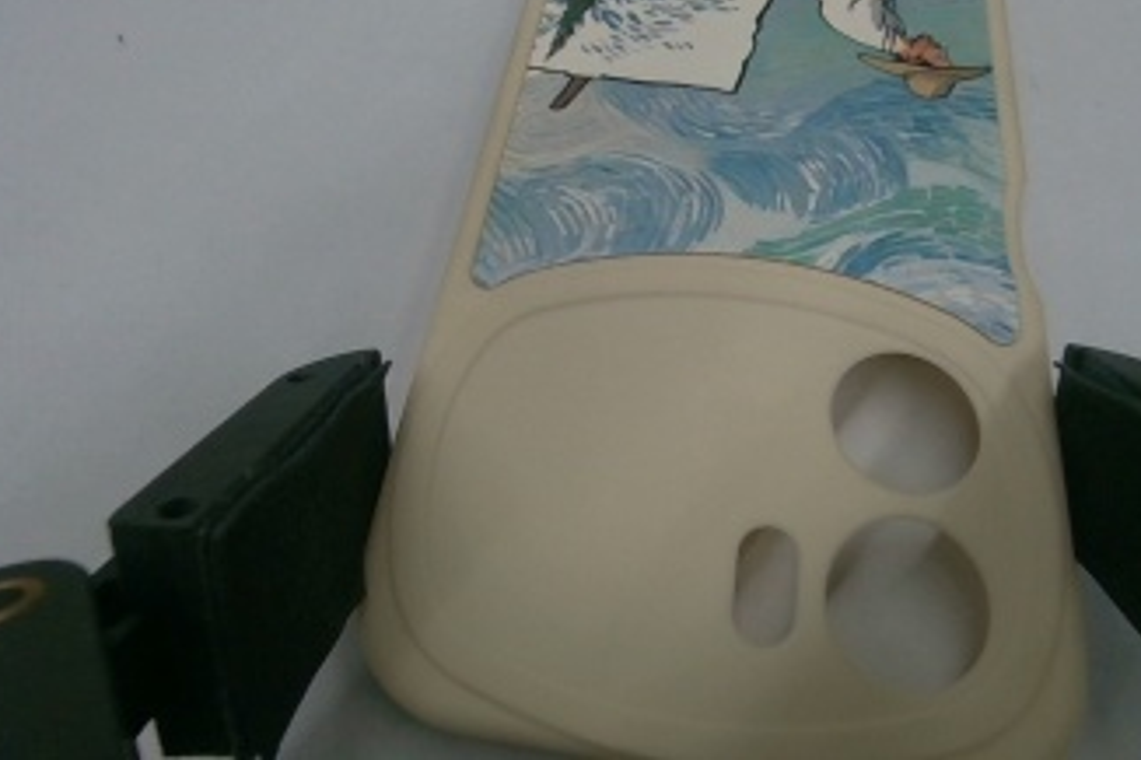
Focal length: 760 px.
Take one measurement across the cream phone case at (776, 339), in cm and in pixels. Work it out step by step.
Actual size ≈ 7.2 cm
Endpoints: (432, 339), (1044, 339)
Size in the image = 1044 - 432 = 612 px
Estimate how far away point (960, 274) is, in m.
0.092
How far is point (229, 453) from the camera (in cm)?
6.6
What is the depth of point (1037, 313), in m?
0.090
